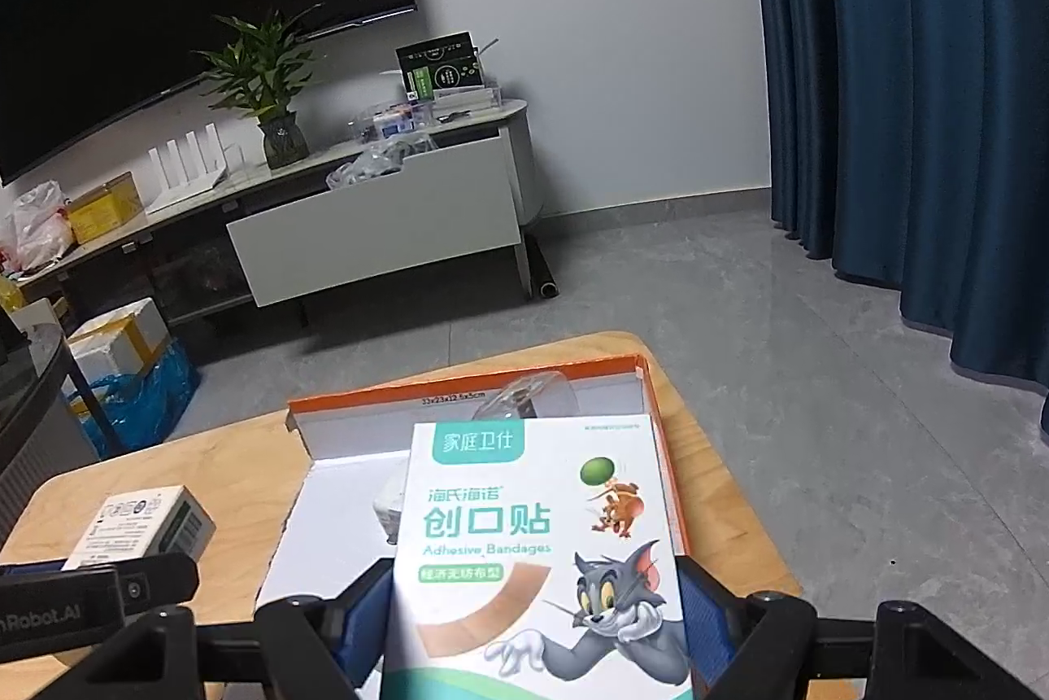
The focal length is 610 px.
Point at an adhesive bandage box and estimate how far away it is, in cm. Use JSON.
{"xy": [540, 562], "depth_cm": 13.1}
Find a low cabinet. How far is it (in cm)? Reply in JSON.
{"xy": [381, 220], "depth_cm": 117.5}
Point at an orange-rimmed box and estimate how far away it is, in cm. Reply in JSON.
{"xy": [463, 383], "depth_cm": 36.8}
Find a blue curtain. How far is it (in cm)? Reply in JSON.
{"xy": [975, 98], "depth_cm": 73.7}
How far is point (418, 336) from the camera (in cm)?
139.1
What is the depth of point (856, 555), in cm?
71.3
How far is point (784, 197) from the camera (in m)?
1.48
